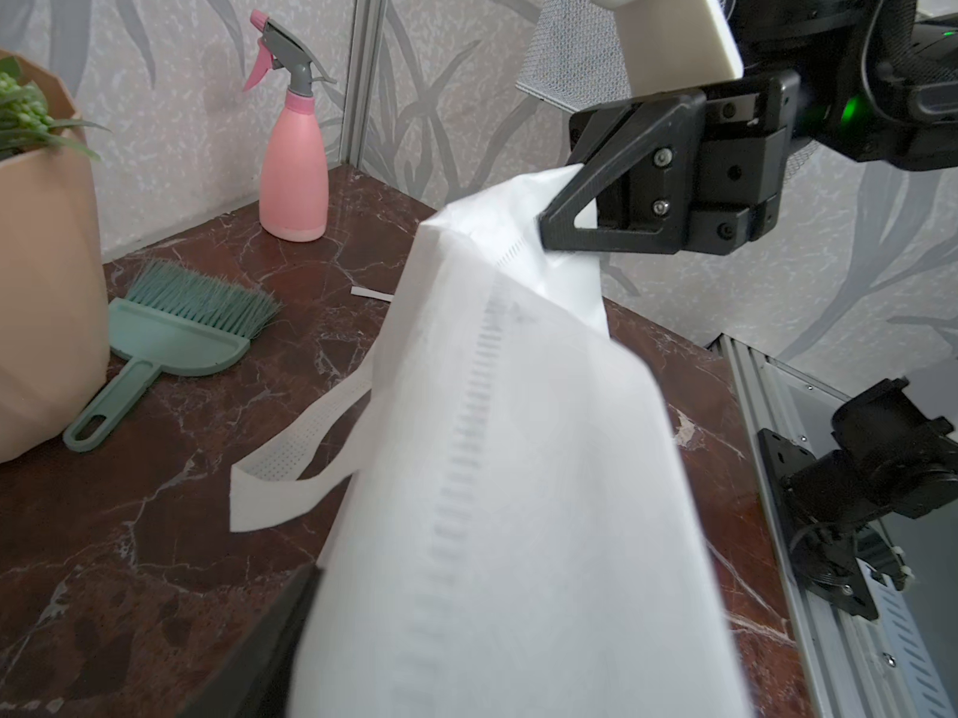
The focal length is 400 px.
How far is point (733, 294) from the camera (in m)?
0.653
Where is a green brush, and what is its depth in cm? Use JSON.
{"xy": [188, 320], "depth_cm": 36.8}
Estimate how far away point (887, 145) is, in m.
0.210
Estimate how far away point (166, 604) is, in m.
0.235
